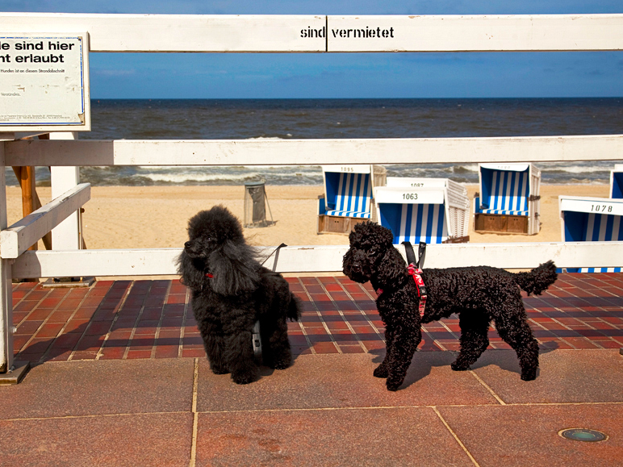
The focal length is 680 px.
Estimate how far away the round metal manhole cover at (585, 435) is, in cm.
323.6
